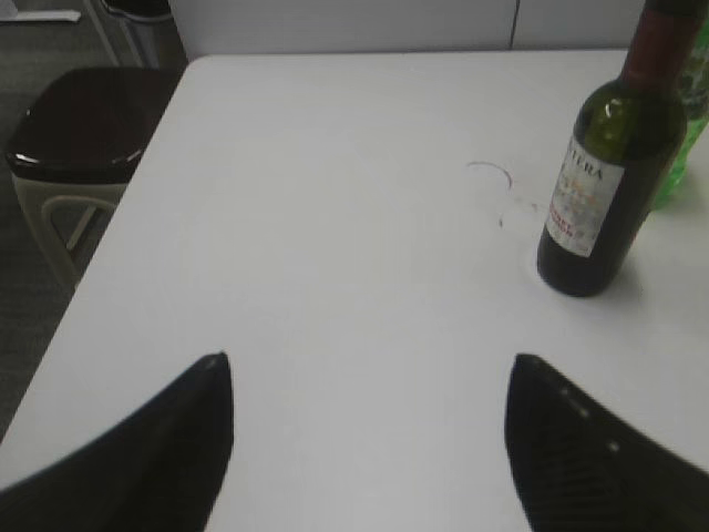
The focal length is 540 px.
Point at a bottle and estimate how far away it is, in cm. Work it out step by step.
Position in the image: (632, 124)
Endpoints: (577, 119), (669, 162)
Size in pixels = √((669 - 577)² + (162 - 119)²) = 102 px
True size ≈ 5.8 cm
Depth = focal length · true size / size in pixels = 540 · 5.8 / 102 = 30.7 cm
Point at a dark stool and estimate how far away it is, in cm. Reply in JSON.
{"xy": [78, 144], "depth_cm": 93.1}
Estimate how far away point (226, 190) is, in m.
0.507
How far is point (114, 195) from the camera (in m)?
0.929
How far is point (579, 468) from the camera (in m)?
0.085
